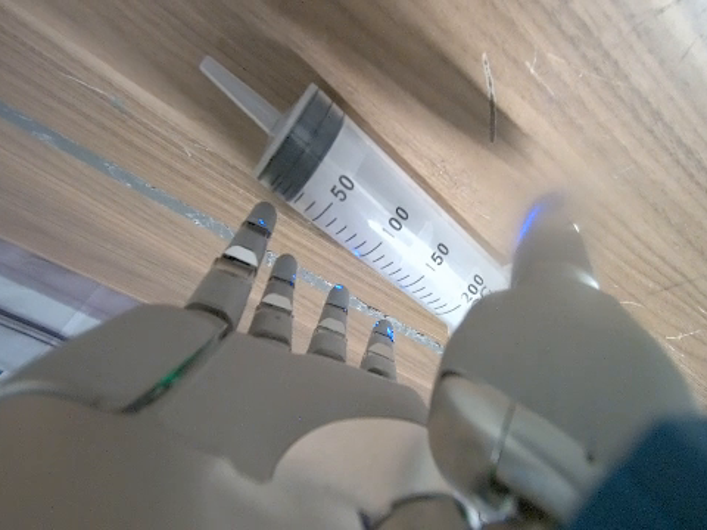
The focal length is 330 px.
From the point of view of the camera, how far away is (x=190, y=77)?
18.1 centimetres

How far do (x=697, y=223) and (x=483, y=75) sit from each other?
5.26 inches

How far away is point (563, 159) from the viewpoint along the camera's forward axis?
0.153 metres

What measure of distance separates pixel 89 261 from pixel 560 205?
472 millimetres

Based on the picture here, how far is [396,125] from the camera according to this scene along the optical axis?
16.6 cm

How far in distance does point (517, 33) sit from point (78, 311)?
0.520m

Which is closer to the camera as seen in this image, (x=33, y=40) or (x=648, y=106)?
(x=648, y=106)

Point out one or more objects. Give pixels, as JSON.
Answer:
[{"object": "syringe", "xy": [373, 221]}]

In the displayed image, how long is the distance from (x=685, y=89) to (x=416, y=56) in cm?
10.5

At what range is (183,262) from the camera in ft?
1.120

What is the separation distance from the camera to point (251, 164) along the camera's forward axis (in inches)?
8.46

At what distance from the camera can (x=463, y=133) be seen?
6.25 inches

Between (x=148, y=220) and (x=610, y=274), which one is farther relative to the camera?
(x=148, y=220)

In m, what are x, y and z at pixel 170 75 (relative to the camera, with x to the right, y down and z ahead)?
(-0.095, -0.091, 0.184)

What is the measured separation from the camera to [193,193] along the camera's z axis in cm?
25.4

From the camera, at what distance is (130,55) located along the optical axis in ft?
0.595

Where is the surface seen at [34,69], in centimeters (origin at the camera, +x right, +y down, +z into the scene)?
(-18.2, -10.3, 20.8)

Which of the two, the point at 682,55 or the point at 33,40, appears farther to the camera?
the point at 33,40
